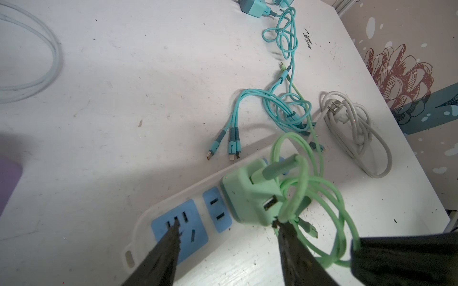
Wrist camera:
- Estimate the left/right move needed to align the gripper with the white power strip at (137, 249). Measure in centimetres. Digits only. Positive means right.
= -7.2
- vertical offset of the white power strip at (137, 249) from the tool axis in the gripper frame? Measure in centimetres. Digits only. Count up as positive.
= -4.5
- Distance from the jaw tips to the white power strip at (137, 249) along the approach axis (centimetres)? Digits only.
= 1.8
